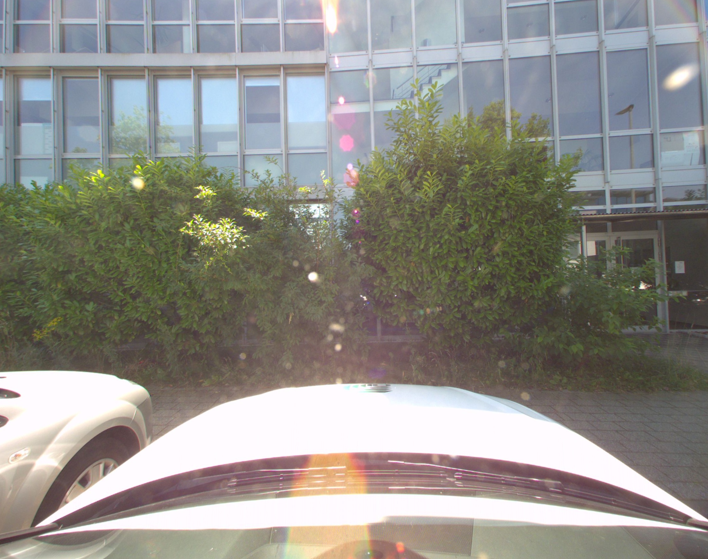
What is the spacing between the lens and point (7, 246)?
15.4 feet

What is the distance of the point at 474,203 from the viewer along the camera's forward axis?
3.60 meters

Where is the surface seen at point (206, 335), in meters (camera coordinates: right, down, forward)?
(-2.19, 0.82, 4.52)

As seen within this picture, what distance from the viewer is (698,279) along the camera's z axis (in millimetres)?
7505

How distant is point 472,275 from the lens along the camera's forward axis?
3757 millimetres

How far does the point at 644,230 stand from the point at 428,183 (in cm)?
983

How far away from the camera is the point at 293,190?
4.50 m

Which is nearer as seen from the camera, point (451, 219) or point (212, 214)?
point (451, 219)

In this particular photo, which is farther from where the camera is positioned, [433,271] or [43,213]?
[43,213]

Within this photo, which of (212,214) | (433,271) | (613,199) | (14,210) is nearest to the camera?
(433,271)

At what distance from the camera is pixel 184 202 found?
4161 millimetres

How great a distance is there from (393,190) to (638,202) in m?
9.62

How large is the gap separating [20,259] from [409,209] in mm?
5976

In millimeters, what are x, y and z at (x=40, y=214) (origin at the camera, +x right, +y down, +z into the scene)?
(-4924, -1013, 4810)

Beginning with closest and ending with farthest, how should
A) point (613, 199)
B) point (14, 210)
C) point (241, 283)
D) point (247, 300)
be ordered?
1. point (241, 283)
2. point (247, 300)
3. point (14, 210)
4. point (613, 199)

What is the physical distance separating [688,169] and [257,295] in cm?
1074

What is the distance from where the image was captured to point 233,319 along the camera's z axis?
4299 millimetres

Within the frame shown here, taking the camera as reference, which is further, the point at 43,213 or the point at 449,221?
the point at 43,213

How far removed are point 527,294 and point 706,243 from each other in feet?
24.4

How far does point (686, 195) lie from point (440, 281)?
29.6 feet

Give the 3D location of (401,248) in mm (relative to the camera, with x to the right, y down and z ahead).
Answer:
(624, -393, 3849)

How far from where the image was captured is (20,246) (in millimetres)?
4718

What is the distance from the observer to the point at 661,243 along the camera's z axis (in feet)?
23.9
